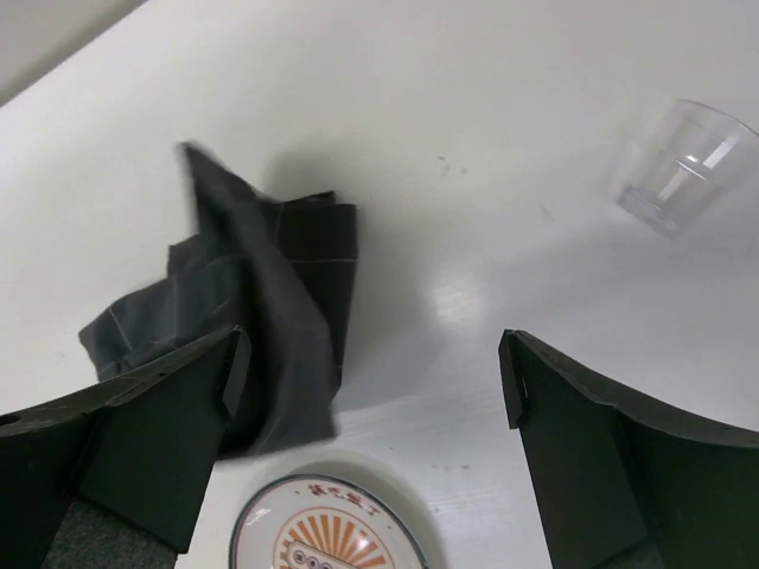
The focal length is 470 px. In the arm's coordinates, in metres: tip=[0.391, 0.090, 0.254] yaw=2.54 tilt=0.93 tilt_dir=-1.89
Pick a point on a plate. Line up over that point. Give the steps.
Plate: at (306, 522)
Going straight down, the gripper lands at: (489, 307)
Gap right in the picture ≈ -0.166 m
Gap up in the picture ≈ -0.199 m
Picture right, in the arm's axes = (cos(yaw), sin(yaw)) = (cos(2.54), sin(2.54)) = (-0.824, 0.566)
Picture up, in the arm's axes = (-sin(yaw), cos(yaw)) = (-0.566, -0.824)
Move = gap right × picture right + gap up × picture up = -0.166 × (-0.824, 0.566) + (-0.199) × (-0.566, -0.824) = (0.249, 0.070) m
Target = tip + move = (0.391, 0.090) + (0.249, 0.070) = (0.640, 0.160) m
Distance to move = √(0.249² + 0.070²) = 0.259 m
Lined up before the move (within 0.02 m)? 0.259 ≥ 0.02, so no
